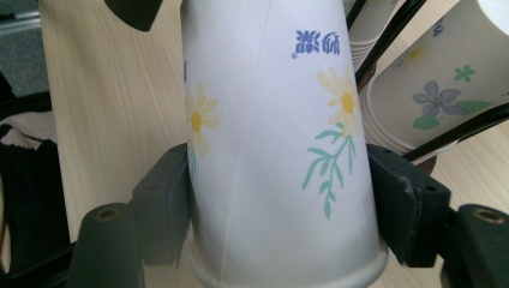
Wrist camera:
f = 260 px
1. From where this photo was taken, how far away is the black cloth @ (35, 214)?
about 246 mm
